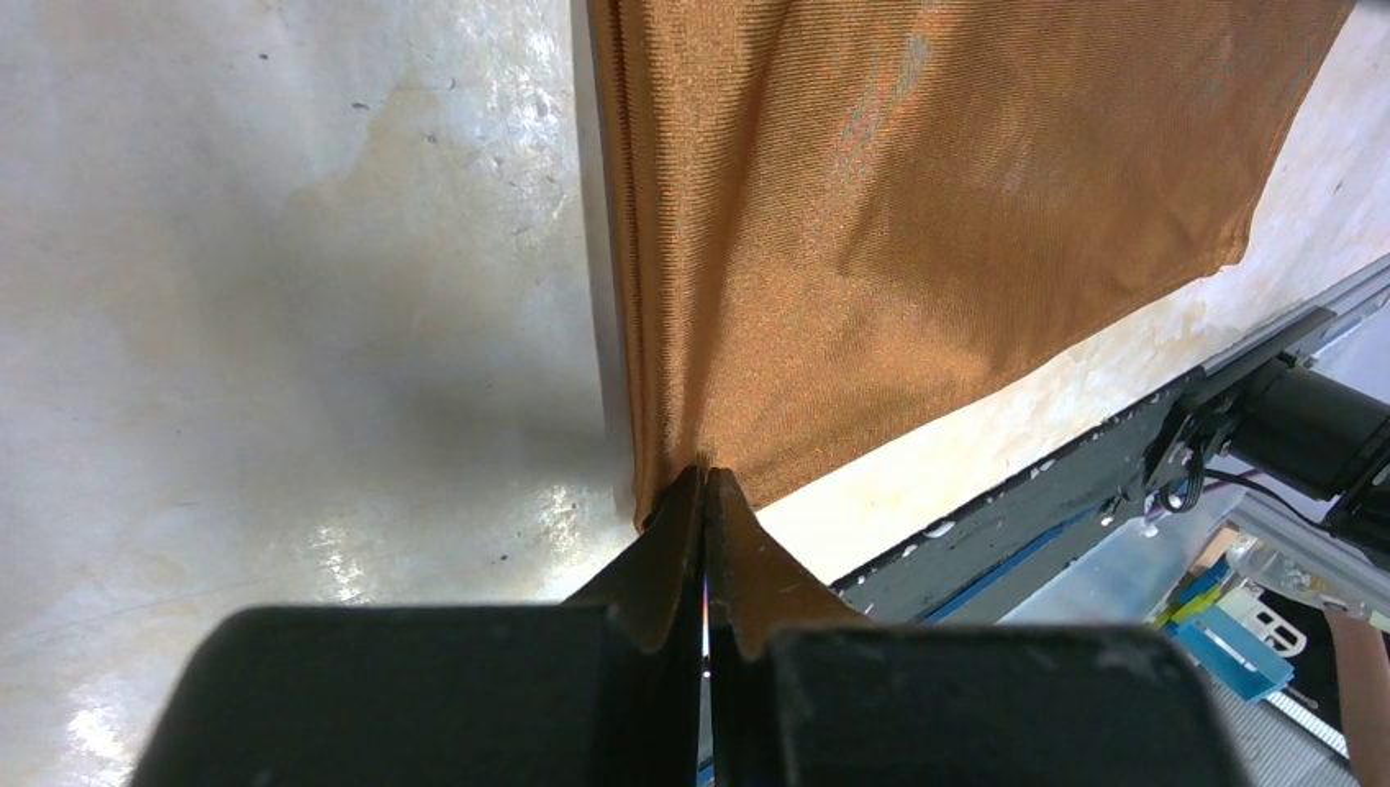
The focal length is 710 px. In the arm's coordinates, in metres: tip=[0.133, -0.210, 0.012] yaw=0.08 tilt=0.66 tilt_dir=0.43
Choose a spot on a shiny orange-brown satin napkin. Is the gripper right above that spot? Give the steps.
Shiny orange-brown satin napkin: at (918, 215)
Spot straight below the gripper: (695, 474)
Error right in the picture ≈ 0.056 m
Error up in the picture ≈ 0.046 m
Picture right, in the arm's axes = (cos(yaw), sin(yaw)) = (cos(0.08), sin(0.08)) = (0.997, 0.080)
Picture up, in the arm's axes = (-sin(yaw), cos(yaw)) = (-0.080, 0.997)
Move = error right · picture right + error up · picture up = 0.056 · (0.997, 0.080) + 0.046 · (-0.080, 0.997) = (0.052, 0.050) m
New position = tip + move = (0.133, -0.210) + (0.052, 0.050) = (0.185, -0.160) m
Distance to move = √(0.052² + 0.050²) = 0.072 m
Lined up (within 0.02 m)? 0.072 ≥ 0.02, so no
